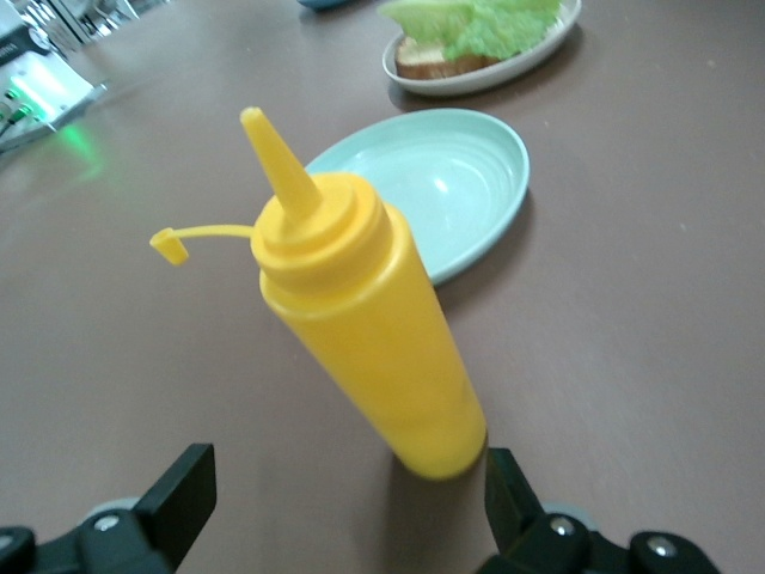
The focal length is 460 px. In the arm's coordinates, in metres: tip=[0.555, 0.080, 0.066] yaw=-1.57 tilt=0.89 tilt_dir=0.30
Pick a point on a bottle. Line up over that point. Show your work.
Bottle: pixel (365, 331)
Spot straight below the gripper: (413, 509)
Gap right in the picture ≈ 0.025 m (measured parallel to the ground, though from here the point appears left of the landing spot)
Gap up in the picture ≈ 0.013 m
Picture right, in the arm's axes = (cos(yaw), sin(yaw)) = (cos(-1.57), sin(-1.57)) = (0.001, -1.000)
Picture up, in the arm's axes = (-sin(yaw), cos(yaw)) = (1.000, 0.001)
Move = gap right × picture right + gap up × picture up = 0.025 × (0.001, -1.000) + 0.013 × (1.000, 0.001) = (0.013, -0.025) m
Goal = tip + move = (0.555, 0.080) + (0.013, -0.025) = (0.568, 0.055) m
Distance to move = √(0.013² + (-0.025)²) = 0.028 m
Lined up before moving (within 0.02 m)? 0.028 ≥ 0.02, so no
